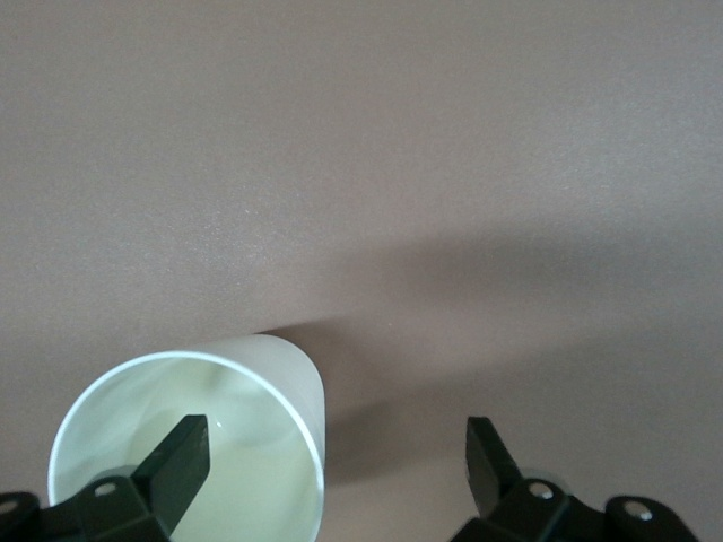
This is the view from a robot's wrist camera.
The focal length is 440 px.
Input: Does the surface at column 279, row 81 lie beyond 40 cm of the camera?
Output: No.
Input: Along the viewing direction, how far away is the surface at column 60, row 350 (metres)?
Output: Roughly 0.205 m from the viewpoint.
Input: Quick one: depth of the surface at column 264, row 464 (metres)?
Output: I'd estimate 0.193 m.
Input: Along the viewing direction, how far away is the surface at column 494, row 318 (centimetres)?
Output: Close to 19.7 cm.
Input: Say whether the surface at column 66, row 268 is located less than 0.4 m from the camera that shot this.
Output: Yes.
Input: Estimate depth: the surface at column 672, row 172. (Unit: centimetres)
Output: It's 19.2 cm away.
